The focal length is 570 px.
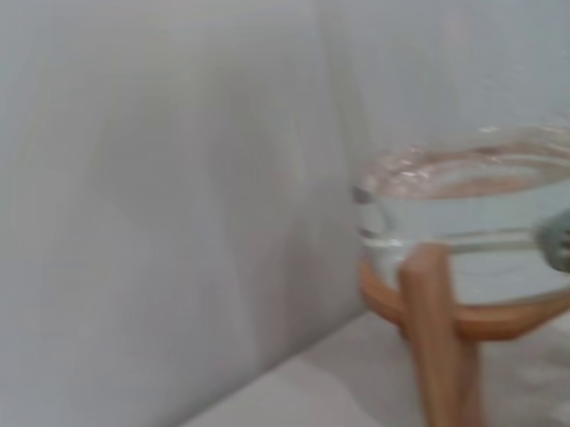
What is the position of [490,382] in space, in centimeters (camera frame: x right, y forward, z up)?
(14.2, 39.9, -11.7)

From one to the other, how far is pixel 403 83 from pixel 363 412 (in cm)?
27.2

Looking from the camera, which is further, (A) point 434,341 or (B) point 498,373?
(B) point 498,373

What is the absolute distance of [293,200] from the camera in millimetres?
473

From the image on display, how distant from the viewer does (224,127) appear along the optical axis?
1.396ft

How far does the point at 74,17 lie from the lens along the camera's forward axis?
1.162 ft

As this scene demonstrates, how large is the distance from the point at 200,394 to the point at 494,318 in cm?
25.1

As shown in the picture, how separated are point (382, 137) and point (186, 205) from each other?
0.192 m

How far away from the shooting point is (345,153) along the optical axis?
1.630ft

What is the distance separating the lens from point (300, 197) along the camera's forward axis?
476 millimetres

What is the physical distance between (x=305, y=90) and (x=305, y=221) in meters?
0.108

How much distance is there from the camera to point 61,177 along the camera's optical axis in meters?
0.365

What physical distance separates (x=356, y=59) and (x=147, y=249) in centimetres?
23.5

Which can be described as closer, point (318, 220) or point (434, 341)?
point (434, 341)

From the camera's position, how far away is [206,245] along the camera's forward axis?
43.2 cm

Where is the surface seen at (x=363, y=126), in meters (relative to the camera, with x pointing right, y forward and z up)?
(0.069, 0.504, 0.077)

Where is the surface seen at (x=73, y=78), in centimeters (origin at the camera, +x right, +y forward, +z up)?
(-13.1, 35.9, 8.4)

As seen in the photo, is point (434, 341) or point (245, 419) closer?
point (434, 341)

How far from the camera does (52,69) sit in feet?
1.153

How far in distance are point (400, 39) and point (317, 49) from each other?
0.246 ft

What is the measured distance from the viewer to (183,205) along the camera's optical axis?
0.416 metres
